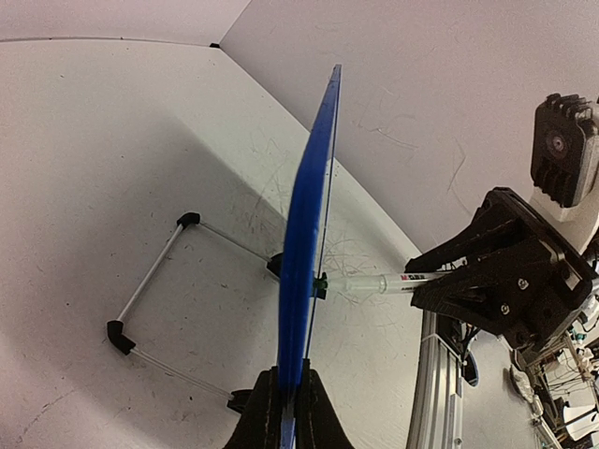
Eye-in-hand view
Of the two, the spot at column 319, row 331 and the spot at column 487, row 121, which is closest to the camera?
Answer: spot at column 319, row 331
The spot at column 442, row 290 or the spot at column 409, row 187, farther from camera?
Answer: spot at column 409, row 187
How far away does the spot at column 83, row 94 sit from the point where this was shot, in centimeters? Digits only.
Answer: 30.9
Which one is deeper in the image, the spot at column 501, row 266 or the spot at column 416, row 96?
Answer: spot at column 416, row 96
